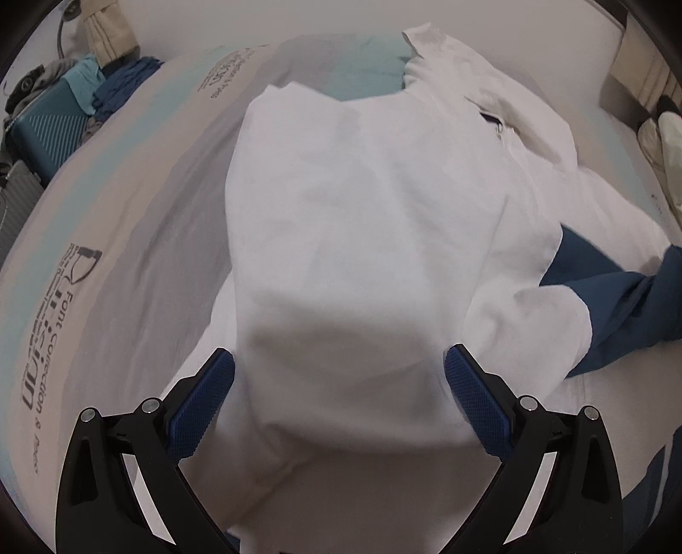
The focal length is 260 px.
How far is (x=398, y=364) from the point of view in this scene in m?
0.110

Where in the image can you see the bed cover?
[106,239]

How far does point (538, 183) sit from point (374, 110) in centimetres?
16.6

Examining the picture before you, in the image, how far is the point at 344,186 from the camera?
0.134 metres

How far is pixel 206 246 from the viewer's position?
16.8 cm

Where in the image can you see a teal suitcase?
(47,128)

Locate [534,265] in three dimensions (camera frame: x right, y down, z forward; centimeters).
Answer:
(12.8, -0.8, 13.6)

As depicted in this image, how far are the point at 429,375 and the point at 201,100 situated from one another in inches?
17.84

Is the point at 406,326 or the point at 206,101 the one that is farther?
the point at 206,101

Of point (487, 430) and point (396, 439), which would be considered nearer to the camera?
point (487, 430)

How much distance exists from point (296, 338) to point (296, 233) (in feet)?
0.161

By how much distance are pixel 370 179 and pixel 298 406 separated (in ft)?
0.398

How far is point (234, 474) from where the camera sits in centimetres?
9.6

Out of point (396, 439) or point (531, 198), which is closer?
point (396, 439)

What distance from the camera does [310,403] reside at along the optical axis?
106 millimetres

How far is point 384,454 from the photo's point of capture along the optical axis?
100 millimetres

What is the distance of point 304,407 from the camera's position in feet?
0.345

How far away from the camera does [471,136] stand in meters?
0.191

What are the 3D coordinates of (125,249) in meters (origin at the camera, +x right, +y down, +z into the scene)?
(-0.184, -0.025, 0.173)

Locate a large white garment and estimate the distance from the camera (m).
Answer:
[362,222], 0.129 m
